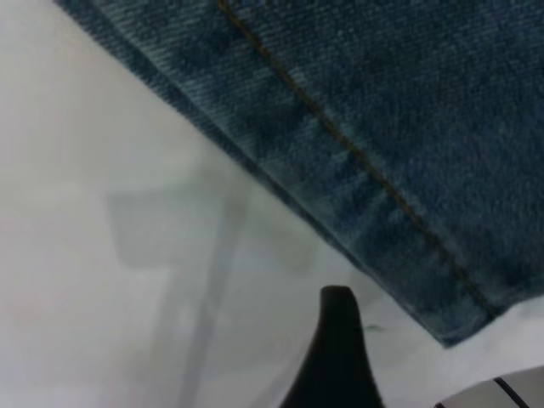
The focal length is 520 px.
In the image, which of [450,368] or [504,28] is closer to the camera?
[504,28]

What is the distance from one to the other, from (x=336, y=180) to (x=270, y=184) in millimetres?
15

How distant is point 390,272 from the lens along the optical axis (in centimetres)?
12.9

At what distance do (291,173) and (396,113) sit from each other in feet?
0.084

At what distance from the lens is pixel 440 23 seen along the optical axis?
100 millimetres

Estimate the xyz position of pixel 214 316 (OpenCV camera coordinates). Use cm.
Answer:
(-1.8, 3.0, 14.6)

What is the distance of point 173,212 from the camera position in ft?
0.410

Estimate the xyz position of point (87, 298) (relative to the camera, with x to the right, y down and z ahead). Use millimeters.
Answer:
(-51, 24, 141)

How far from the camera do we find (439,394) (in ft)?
0.549

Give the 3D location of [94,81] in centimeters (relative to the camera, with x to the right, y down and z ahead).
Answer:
(-3.7, -2.6, 10.6)

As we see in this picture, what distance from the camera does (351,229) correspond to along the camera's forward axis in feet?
0.405

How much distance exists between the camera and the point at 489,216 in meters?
0.121

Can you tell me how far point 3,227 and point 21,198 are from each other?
0.034 feet

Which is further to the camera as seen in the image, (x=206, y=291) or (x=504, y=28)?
(x=206, y=291)

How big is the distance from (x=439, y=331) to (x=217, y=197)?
68 millimetres

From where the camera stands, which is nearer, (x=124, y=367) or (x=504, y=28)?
(x=504, y=28)

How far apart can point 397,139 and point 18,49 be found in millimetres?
78

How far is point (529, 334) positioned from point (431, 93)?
82 mm

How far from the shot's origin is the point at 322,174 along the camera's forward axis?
115mm

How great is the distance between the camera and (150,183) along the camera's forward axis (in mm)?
120

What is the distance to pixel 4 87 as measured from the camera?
0.105m
